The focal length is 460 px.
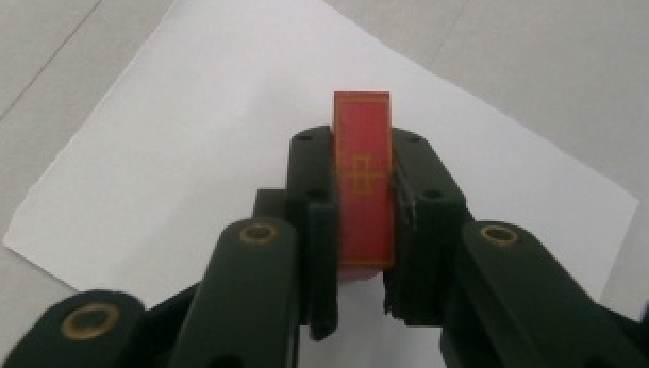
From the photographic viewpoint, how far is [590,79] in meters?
0.146

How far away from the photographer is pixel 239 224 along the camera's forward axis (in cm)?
8.2

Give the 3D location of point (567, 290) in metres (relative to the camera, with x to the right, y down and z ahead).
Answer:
(0.035, 0.015, 0.066)

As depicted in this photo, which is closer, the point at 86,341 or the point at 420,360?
the point at 86,341

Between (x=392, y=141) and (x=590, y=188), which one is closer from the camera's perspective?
(x=392, y=141)

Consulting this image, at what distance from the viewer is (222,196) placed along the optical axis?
122 mm

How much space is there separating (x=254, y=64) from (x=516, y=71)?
0.261ft

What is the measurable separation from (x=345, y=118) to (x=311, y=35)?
0.046m

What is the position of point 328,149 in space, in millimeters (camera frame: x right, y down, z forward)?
(1, -8, 106)

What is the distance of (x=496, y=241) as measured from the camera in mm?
78

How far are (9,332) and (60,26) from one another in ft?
0.274

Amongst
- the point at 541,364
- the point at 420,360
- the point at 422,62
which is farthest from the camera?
the point at 422,62

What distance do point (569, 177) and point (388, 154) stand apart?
0.221ft

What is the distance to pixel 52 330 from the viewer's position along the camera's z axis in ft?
0.195

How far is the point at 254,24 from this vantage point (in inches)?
5.41

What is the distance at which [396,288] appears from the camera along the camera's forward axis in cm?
9.2

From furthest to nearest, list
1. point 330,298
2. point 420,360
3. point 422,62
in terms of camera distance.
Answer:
point 422,62
point 420,360
point 330,298

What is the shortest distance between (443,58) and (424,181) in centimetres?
6.6

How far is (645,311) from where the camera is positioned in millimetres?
65

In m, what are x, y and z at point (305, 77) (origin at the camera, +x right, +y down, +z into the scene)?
(-0.005, -0.030, 0.135)

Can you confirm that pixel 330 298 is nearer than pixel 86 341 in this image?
No

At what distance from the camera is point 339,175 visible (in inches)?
3.98

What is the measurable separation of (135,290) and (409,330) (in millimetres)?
71
